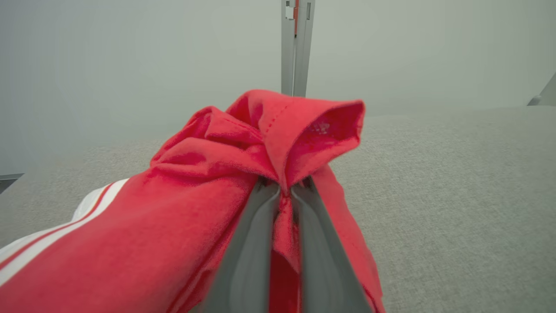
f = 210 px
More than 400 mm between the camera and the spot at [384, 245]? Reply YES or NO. NO
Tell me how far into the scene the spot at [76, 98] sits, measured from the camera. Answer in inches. It's 20.9 in away.
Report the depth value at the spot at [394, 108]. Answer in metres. Maybe 0.703 m.
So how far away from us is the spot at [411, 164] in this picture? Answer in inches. I'd estimate 9.9 in.
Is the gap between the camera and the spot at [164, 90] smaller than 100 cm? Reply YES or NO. YES
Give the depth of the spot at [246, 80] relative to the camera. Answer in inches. 22.6 in, roughly.
